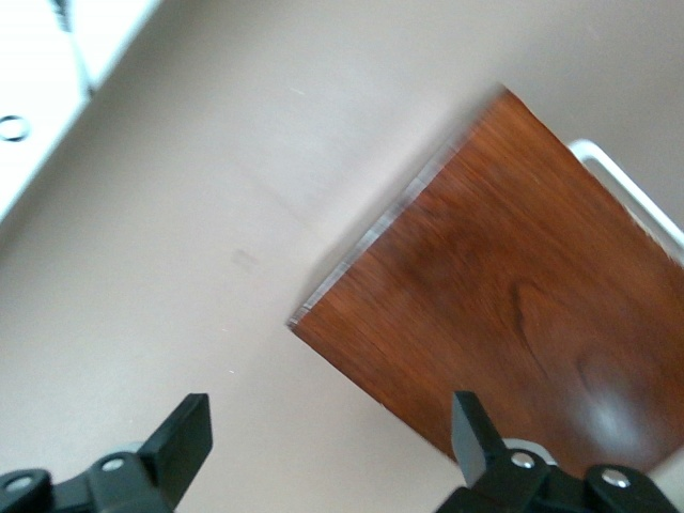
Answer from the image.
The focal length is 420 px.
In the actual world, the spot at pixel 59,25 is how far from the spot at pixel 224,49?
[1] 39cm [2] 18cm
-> [2]
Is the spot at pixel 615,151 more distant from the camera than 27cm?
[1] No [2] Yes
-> [2]
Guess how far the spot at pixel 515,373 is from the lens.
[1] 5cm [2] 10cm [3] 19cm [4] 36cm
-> [4]
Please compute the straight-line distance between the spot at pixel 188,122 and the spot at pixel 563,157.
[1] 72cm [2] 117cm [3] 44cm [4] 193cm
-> [3]
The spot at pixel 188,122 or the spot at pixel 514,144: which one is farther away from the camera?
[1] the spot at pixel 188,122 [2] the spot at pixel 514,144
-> [1]
